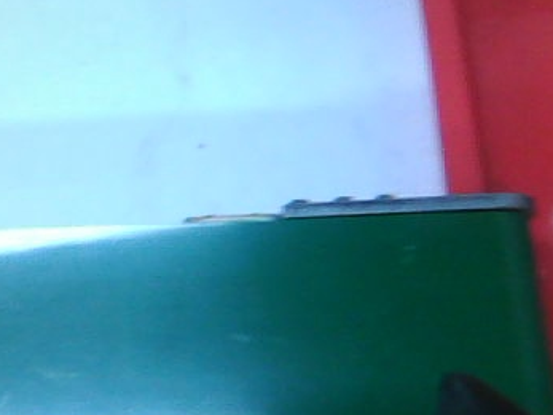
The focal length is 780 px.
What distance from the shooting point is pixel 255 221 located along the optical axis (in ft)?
0.822

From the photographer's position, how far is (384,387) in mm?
233

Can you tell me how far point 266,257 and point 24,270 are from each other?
0.079 metres

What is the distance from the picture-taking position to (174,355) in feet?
0.780

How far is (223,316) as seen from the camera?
9.49 inches

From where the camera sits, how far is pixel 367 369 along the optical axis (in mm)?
235

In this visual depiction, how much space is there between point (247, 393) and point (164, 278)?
0.044m

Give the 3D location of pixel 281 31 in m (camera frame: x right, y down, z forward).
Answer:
(0.002, -0.078, 0.353)

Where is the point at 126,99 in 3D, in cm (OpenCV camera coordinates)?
(-6.6, -4.8, 34.2)

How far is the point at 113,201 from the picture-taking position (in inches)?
12.83

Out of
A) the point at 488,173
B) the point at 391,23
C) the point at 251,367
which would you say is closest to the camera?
the point at 251,367

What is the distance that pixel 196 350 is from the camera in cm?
23.8

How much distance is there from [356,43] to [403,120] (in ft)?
0.136

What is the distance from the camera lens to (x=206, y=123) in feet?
1.109

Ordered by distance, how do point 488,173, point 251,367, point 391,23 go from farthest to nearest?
point 391,23
point 488,173
point 251,367

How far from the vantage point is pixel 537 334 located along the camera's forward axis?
0.239 m

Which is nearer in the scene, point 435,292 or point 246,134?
point 435,292

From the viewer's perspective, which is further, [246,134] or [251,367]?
[246,134]

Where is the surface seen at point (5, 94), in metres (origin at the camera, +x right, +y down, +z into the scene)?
(-0.122, -0.051, 0.344)

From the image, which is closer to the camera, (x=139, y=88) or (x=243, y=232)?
(x=243, y=232)

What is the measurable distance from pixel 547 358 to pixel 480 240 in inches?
1.53

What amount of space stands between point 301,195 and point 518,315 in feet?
0.367
